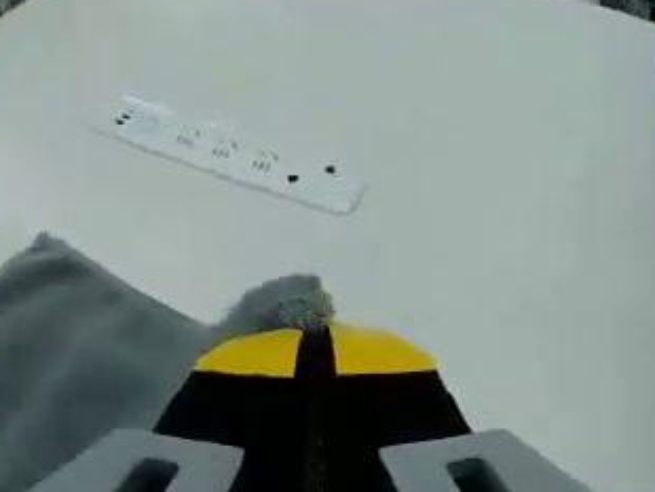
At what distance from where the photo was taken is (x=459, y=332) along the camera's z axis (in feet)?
0.983

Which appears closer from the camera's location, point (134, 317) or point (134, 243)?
point (134, 317)

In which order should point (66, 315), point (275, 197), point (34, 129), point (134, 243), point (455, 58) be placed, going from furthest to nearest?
point (455, 58) > point (34, 129) > point (275, 197) > point (134, 243) > point (66, 315)

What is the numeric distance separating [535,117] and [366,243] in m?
0.254

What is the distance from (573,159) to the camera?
0.399m

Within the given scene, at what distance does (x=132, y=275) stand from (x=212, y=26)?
39.1 centimetres

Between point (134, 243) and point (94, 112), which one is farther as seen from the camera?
point (94, 112)

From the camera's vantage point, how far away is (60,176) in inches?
14.53

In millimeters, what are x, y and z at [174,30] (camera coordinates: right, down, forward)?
(-210, -286, 532)

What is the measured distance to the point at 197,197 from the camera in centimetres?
36.3

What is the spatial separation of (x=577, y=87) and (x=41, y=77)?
69.3 centimetres

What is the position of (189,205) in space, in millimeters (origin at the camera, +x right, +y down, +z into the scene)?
(-114, -30, 357)

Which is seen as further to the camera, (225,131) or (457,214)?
(225,131)

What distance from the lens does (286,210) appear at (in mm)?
359

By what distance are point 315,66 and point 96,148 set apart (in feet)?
0.857

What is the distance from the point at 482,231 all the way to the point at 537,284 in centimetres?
6.4

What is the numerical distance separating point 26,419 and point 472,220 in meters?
0.367

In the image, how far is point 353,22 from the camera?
550 millimetres

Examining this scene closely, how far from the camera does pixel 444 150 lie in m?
0.402

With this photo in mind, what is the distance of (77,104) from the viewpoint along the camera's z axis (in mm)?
433

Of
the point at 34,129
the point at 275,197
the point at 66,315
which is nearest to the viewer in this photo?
the point at 66,315

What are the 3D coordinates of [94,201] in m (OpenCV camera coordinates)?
(-0.203, -0.030, 0.354)

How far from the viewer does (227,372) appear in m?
0.094
